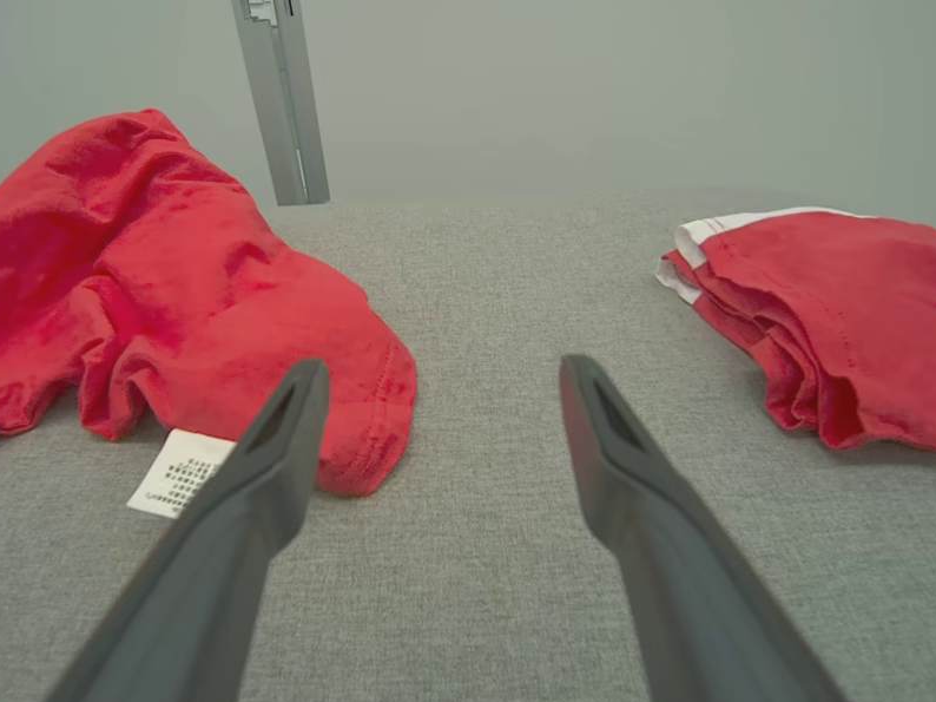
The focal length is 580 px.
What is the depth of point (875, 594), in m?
0.18
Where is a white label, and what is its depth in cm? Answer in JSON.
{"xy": [190, 458], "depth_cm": 20.1}
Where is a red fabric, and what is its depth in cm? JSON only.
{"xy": [913, 340], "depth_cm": 22.7}
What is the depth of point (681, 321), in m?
0.29
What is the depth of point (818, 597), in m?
0.18
